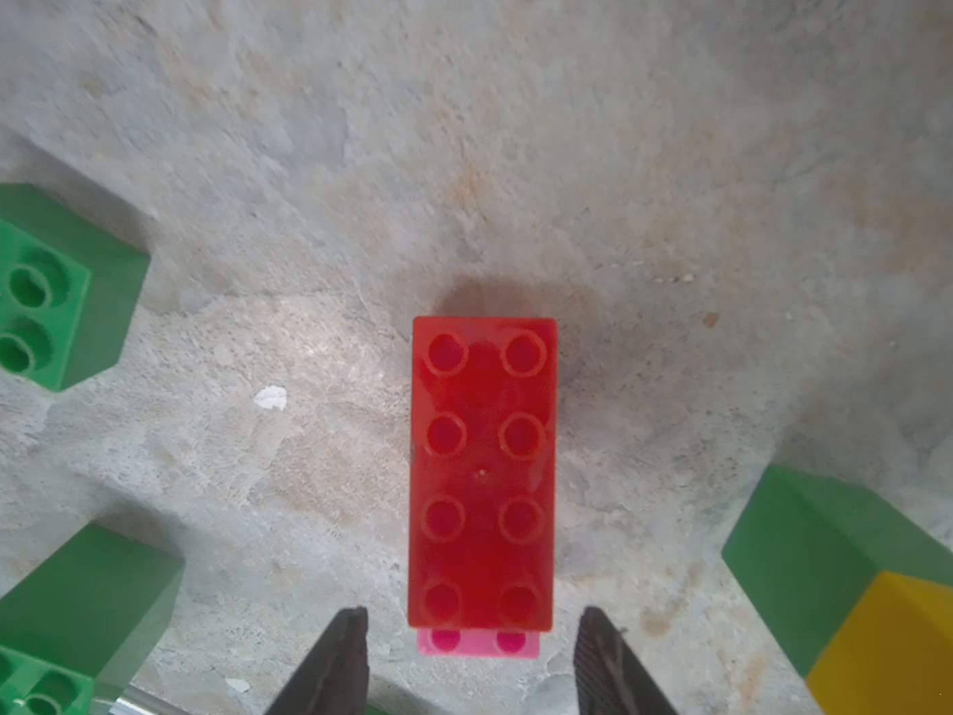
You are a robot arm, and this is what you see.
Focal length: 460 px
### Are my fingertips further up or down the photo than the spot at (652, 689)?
up

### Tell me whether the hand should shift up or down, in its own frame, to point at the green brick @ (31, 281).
up

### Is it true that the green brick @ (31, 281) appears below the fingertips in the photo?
no

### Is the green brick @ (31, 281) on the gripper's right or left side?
left

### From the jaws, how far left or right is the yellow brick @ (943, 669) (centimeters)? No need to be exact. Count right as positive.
8

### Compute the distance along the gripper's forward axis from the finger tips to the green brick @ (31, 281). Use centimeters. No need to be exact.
4

